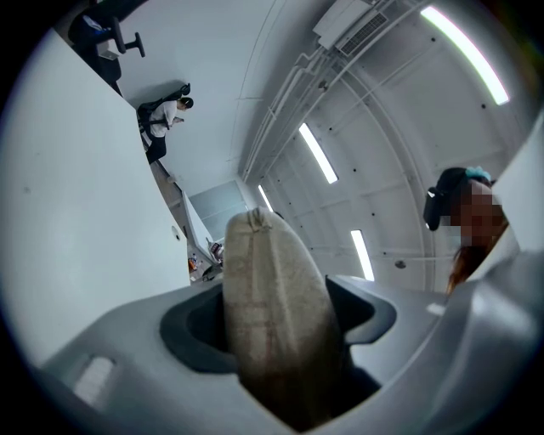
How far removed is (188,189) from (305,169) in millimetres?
4143

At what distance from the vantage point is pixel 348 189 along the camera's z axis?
2696 millimetres

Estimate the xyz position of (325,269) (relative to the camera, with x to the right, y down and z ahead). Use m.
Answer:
(1.961, 2.222, 4.813)

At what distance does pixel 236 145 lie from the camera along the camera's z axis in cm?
350.2

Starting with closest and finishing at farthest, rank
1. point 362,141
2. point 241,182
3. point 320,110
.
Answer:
point 362,141 → point 320,110 → point 241,182

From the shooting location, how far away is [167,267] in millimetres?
262

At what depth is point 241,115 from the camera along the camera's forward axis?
8.247 feet

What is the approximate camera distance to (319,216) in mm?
3819

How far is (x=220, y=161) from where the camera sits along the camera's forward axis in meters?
3.777

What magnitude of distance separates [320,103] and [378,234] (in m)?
3.186

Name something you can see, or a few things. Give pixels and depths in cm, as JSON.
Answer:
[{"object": "case", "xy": [273, 314], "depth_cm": 7.7}]

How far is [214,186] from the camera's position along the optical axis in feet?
16.281

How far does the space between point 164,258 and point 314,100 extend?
11.131 feet

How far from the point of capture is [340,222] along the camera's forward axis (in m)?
3.301

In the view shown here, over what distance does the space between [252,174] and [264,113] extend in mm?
2869

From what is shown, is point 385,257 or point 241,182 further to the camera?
point 241,182

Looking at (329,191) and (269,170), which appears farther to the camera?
(269,170)

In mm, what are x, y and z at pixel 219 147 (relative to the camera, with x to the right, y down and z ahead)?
(-1620, -1903, 3162)
